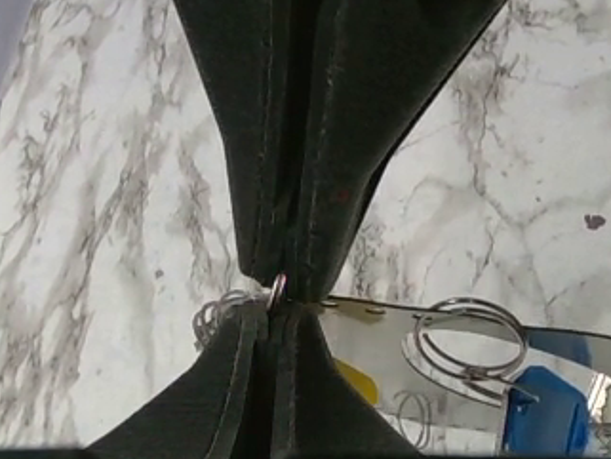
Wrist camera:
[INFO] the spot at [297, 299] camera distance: 5.4 in
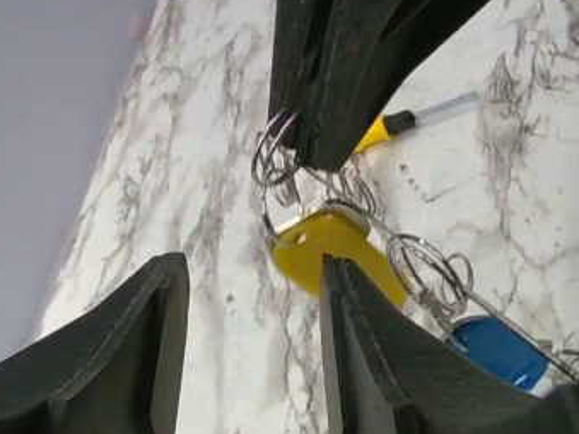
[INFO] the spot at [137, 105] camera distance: 30.5 in
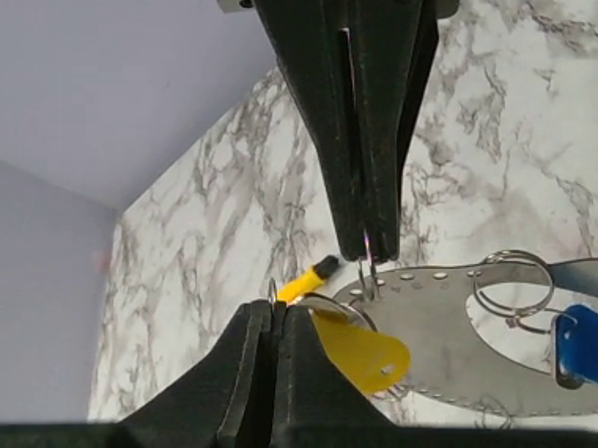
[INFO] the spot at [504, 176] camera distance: 16.7 in
